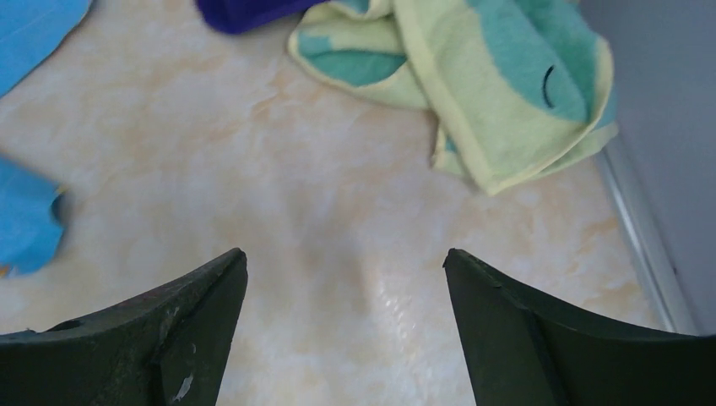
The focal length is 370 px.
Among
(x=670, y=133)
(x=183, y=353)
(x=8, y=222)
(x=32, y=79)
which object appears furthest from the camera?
(x=670, y=133)

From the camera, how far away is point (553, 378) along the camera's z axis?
0.236ft

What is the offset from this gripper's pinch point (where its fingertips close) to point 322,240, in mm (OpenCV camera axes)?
(-21, 4, 103)

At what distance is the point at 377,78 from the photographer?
0.874 feet

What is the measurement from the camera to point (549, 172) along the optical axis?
0.269 meters

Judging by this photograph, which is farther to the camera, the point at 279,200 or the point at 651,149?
the point at 651,149

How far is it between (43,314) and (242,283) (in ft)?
0.561

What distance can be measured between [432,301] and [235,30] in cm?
23.3

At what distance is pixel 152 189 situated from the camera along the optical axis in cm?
24.1

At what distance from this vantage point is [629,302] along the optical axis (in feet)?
0.907

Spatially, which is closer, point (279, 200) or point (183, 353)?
point (183, 353)

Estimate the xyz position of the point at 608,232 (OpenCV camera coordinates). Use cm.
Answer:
(19.5, 2.1, 28.3)

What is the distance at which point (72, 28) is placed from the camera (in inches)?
9.61

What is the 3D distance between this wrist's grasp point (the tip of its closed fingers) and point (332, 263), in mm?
104

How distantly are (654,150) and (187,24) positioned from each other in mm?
385

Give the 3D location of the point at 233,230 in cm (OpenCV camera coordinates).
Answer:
(-8.4, 1.7, 24.5)

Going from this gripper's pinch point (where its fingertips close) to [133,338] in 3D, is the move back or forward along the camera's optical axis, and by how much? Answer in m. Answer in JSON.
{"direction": "back", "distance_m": 0.077}

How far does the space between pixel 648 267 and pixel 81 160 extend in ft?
1.380

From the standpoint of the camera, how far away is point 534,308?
0.086 m

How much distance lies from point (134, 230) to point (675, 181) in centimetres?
41.6

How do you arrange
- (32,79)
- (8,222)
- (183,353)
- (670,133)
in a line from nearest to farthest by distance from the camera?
(183,353)
(8,222)
(32,79)
(670,133)

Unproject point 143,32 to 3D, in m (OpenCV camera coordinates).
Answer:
(-0.152, -0.122, 0.255)

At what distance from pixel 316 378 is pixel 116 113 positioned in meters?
0.222

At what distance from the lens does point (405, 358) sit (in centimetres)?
24.8

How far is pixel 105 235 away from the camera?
233 millimetres

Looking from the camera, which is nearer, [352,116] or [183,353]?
[183,353]

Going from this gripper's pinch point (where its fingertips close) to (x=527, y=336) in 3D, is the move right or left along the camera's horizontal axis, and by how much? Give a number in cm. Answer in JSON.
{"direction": "right", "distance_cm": 4.2}
